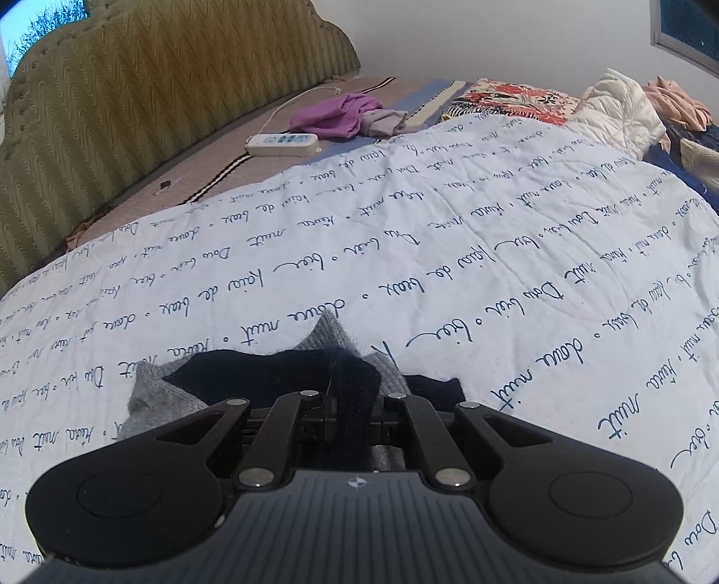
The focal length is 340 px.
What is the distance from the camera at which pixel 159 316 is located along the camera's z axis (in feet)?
0.992

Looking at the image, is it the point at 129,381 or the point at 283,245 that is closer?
the point at 129,381

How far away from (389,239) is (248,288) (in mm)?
149

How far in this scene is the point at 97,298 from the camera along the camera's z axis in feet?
1.104

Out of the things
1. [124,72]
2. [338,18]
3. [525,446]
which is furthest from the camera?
[338,18]

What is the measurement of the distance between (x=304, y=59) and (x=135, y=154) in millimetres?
930

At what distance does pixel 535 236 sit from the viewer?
0.315 meters

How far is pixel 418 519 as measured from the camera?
48 millimetres

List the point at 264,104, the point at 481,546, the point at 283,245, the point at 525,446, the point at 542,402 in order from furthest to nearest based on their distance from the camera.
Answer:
the point at 264,104
the point at 283,245
the point at 542,402
the point at 525,446
the point at 481,546

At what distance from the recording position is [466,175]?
0.420 meters

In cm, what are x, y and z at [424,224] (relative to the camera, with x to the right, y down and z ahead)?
(7.5, -8.3, 35.0)

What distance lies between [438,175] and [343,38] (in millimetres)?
1616

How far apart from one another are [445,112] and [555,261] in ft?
2.234

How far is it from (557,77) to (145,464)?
6.431 feet

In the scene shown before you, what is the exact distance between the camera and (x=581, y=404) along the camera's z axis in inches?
7.42

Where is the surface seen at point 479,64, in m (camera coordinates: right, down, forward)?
(0.655, -1.248, 1.340)

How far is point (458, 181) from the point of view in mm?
409

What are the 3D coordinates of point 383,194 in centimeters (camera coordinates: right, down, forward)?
(3.4, -13.2, 39.6)

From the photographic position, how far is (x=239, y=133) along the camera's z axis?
0.928 metres

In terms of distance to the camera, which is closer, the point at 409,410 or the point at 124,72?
the point at 409,410

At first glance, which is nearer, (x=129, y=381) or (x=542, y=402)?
(x=542, y=402)

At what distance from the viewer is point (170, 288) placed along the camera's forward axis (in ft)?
1.085

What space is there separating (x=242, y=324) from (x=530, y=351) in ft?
0.782
